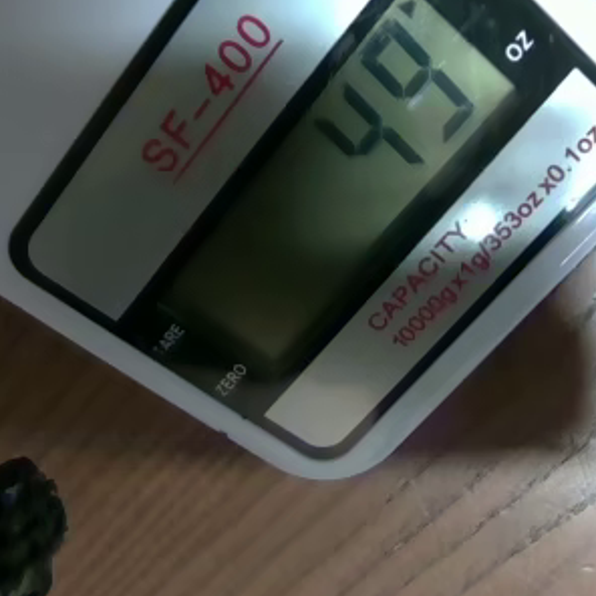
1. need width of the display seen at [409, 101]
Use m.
It measures about 0.020 m.
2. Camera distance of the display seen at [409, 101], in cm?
The display seen at [409, 101] sits about 8.3 cm away.
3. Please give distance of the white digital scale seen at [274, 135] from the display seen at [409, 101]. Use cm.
It comes to 1.8 cm.
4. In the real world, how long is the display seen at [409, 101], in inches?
Somewhere around 2.0 in.
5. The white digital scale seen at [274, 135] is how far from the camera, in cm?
Approximately 8.3 cm.
